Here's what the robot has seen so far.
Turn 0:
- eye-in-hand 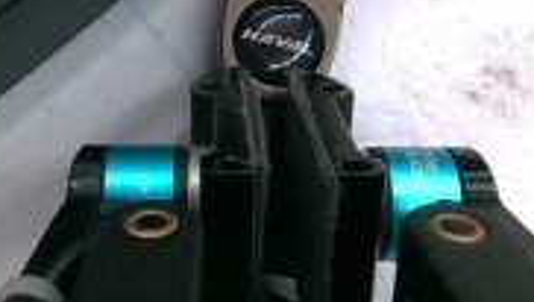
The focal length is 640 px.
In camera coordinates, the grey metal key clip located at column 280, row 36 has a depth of 94 millimetres.
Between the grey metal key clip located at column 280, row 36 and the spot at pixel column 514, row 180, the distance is 55 millimetres.
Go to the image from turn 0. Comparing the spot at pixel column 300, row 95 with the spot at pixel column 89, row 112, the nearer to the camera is the spot at pixel column 300, row 95.
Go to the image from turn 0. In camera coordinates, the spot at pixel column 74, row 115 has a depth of 111 millimetres.
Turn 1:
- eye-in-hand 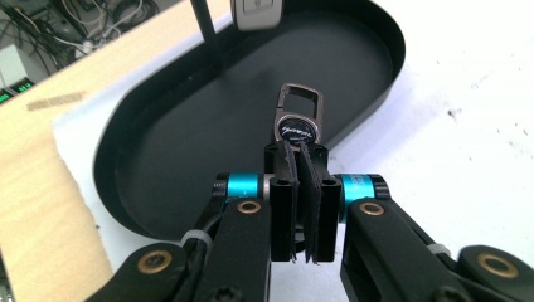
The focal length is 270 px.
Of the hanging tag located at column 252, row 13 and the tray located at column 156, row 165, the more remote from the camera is the tray.
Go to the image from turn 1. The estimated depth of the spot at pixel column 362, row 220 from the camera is 67 millimetres.
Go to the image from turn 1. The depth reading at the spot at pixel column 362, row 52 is 275 millimetres.
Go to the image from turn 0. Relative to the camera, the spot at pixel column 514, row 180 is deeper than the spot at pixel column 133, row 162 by 39 millimetres.
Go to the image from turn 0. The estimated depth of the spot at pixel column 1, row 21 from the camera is 84 millimetres.
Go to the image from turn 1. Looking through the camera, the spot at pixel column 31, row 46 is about 1221 millimetres away.
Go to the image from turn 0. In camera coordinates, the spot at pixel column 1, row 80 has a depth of 102 millimetres.
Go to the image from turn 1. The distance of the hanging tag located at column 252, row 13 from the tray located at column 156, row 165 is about 150 millimetres.
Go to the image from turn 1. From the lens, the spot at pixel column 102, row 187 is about 217 millimetres away.
